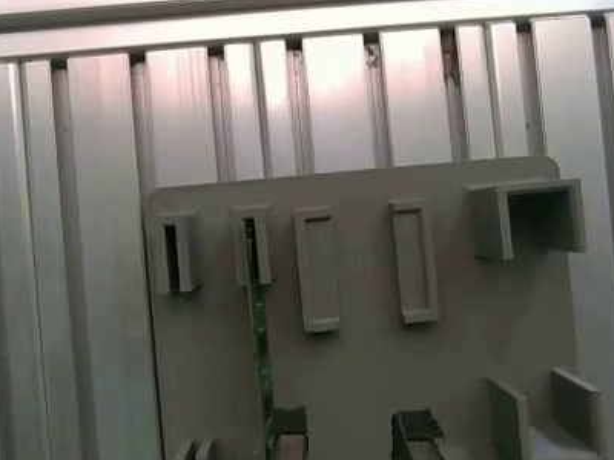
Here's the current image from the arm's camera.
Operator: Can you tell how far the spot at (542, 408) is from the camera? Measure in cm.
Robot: 30.2cm
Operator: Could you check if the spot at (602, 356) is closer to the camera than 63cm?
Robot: yes
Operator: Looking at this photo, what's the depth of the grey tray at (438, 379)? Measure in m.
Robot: 0.302m
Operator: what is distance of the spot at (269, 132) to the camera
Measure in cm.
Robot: 30.7cm
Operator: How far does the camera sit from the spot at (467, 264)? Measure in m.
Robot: 0.301m
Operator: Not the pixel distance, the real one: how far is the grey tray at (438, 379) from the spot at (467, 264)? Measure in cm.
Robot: 5.8cm
